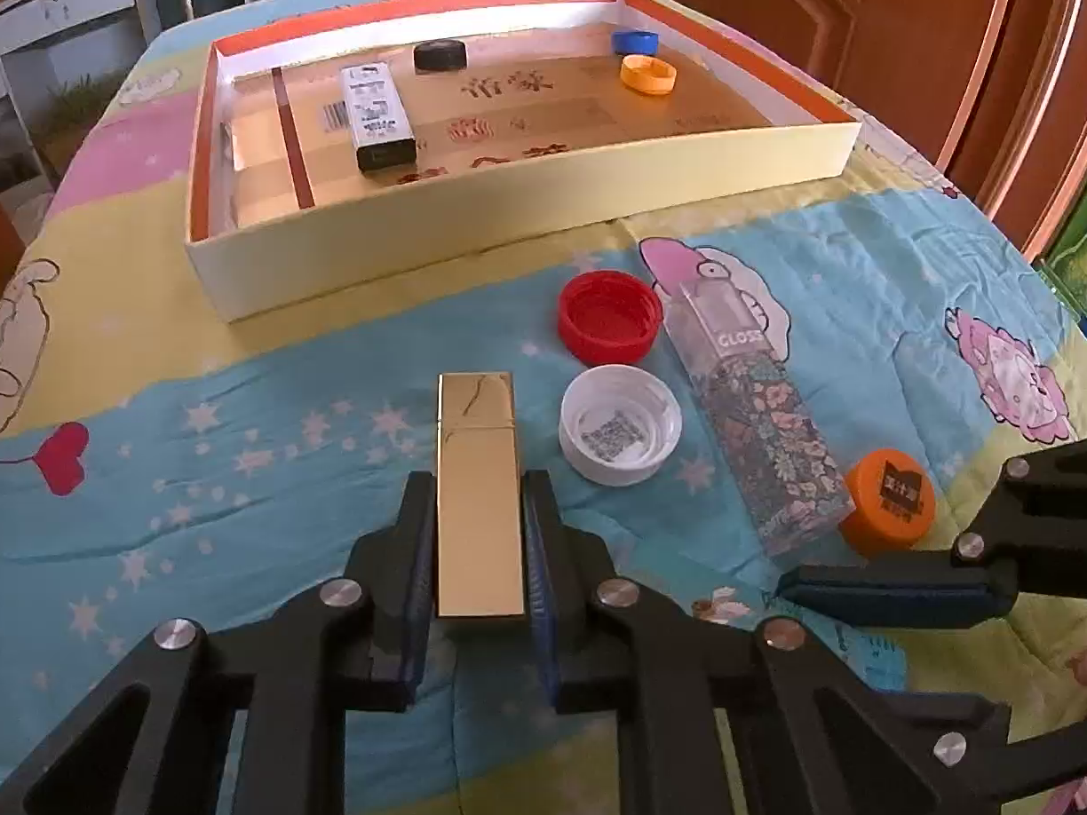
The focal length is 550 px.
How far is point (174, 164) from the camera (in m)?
0.228
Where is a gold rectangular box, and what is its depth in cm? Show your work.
Position in the image: (479, 473)
Edges: (438, 495), (519, 495)
Size in pixels = 519 - 438 = 81 px
Real size ≈ 1.7 cm
Depth = focal length × real size / size in pixels = 550 × 1.7 / 81 = 11.5 cm
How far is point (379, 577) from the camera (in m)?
0.085
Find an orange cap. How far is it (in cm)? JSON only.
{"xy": [893, 497], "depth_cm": 10.9}
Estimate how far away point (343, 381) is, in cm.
14.8
